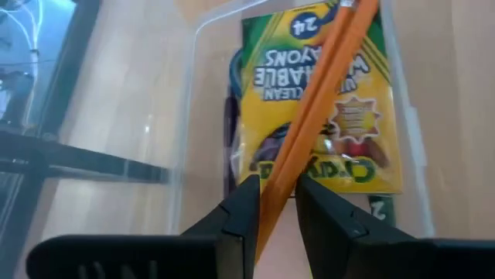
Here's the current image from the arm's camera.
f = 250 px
Prompt: Which way should the gripper move sideways to get away from the yellow-green crayon box seen at 340,117, left or right?
Response: left

Prompt: Does the gripper's pointing line miss the orange pencil seen at 314,124 by more than 1cm? True or false?
Response: true

